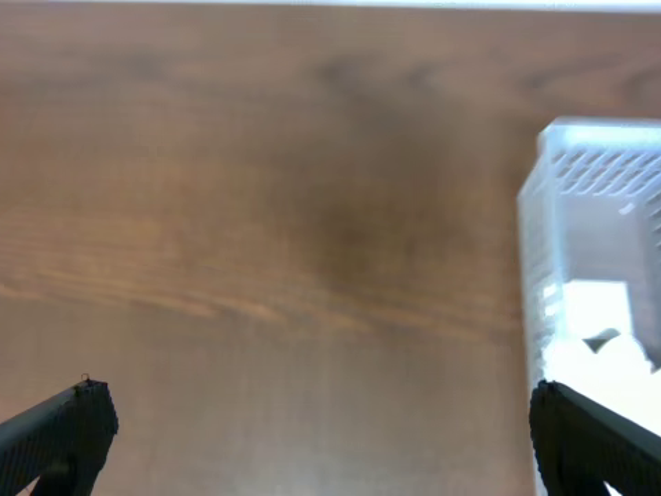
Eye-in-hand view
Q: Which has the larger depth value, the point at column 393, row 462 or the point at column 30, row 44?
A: The point at column 30, row 44.
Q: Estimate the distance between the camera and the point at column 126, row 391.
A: About 36.0 cm.
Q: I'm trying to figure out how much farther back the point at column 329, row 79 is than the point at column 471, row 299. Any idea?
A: About 8.0 cm.
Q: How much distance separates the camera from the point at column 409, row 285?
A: About 38.0 cm.
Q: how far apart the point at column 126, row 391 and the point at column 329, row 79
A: About 34.6 cm.
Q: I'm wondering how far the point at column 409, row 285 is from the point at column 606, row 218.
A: About 18.2 cm.
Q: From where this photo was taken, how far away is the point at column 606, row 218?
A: About 39.1 cm.
